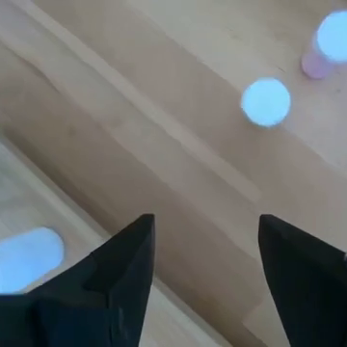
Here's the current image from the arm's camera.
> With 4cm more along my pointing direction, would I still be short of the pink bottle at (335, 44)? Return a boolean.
True
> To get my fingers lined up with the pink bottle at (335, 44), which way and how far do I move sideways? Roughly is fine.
Right 7cm
